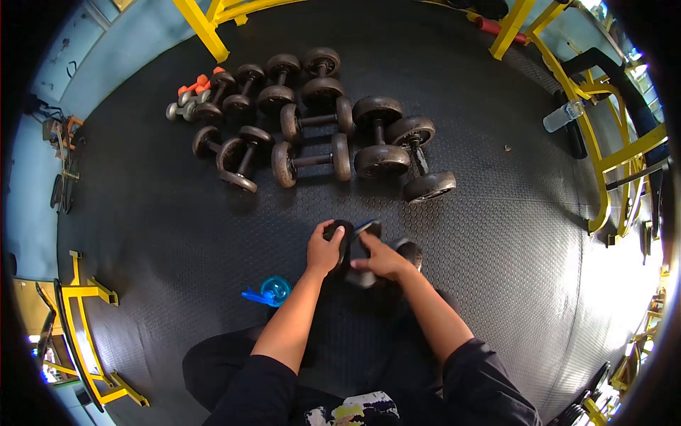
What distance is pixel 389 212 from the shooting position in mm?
679

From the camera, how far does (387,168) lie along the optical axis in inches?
23.59

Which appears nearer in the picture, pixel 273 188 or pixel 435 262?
pixel 435 262

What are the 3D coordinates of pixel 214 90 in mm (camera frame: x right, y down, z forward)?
(-566, -555, 731)

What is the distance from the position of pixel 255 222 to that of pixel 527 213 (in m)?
1.037

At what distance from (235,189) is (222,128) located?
0.885 feet

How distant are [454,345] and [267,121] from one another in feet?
2.980

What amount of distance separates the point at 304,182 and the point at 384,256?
0.403 m

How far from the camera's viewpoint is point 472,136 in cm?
69.5

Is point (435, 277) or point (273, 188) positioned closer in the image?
point (435, 277)

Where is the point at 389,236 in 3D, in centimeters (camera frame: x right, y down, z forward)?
(14.7, 6.4, 66.7)

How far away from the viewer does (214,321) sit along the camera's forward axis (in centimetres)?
65.4

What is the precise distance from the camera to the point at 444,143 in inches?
27.46

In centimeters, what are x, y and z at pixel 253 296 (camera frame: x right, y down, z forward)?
(-23.0, 21.0, 50.6)

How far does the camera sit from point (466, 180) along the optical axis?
2.216ft

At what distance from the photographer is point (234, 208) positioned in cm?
71.4

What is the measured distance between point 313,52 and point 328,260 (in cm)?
72.9

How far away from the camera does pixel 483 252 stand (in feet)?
2.086

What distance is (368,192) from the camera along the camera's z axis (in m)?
0.695

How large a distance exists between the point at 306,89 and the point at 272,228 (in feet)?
1.555
